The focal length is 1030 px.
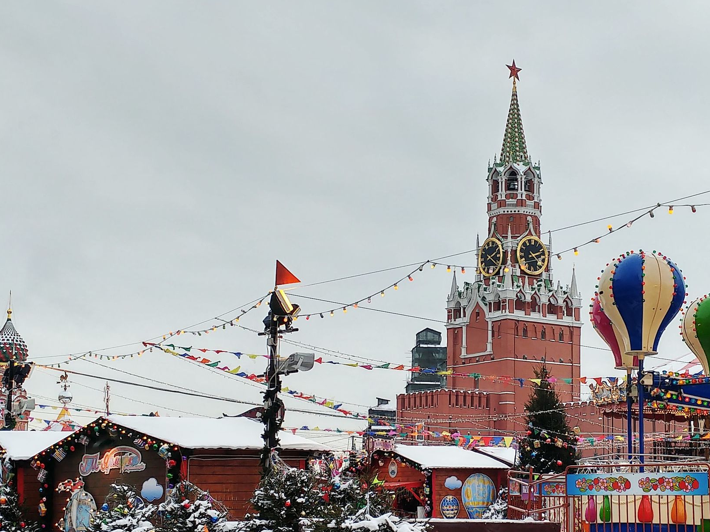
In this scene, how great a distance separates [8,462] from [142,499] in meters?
3.45

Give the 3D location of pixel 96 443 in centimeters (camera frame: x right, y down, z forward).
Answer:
(-581, 406, 2398)

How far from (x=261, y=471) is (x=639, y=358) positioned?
932cm

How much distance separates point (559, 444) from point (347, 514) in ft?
94.6

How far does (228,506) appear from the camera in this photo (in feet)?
78.6

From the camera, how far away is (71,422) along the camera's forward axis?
1170 inches

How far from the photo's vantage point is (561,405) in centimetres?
6282

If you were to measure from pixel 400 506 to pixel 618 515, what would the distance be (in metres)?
13.1

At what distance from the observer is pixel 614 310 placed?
20.5 m

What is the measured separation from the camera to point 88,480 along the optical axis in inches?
939

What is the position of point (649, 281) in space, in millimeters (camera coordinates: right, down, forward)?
(5806, 305, 19924)

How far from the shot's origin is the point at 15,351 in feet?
206

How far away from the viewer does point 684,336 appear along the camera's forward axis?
23021 millimetres

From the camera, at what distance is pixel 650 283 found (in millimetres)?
19919

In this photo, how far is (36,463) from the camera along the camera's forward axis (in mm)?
23896

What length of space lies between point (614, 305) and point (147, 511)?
9.74 meters

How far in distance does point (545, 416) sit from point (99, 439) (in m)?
32.8

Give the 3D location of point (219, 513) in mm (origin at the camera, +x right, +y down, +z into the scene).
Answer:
(-2155, 3987, 16703)
